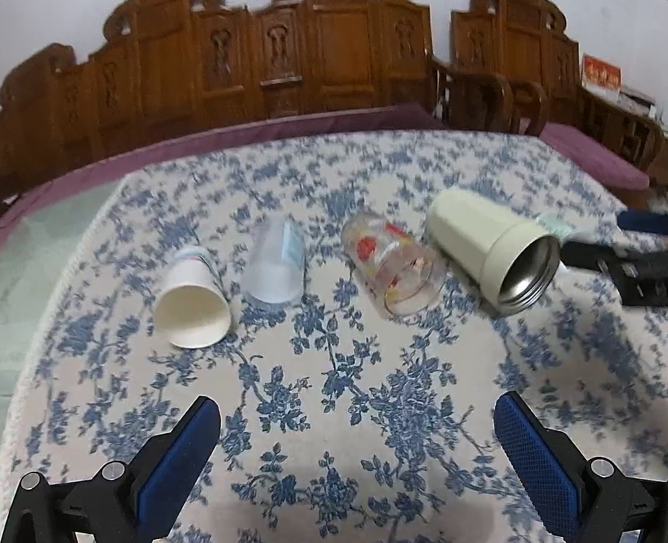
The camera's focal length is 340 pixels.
Query: distance camera the floral tablecloth @ column 303, row 479
Result: 20.3 centimetres
Query: distance camera the point at column 192, row 163
Result: 62.8 centimetres
Query: distance camera the white paper cup @ column 195, row 301
Result: 27.1 centimetres
